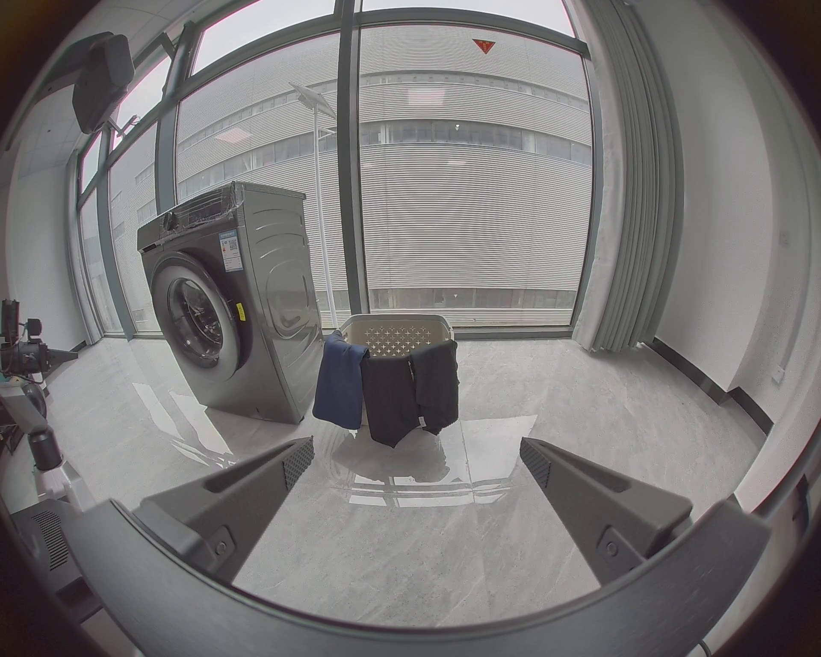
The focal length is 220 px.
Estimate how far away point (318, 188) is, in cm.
104.8
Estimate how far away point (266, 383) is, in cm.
66.4
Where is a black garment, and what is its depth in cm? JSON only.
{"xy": [431, 361], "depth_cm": 59.7}
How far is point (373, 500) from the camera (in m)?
0.53
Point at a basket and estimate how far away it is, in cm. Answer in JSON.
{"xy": [386, 334], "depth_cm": 87.1}
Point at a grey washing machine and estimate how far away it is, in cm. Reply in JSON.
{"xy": [226, 258], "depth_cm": 48.3}
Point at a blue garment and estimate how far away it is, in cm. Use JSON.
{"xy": [338, 402], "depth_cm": 65.6}
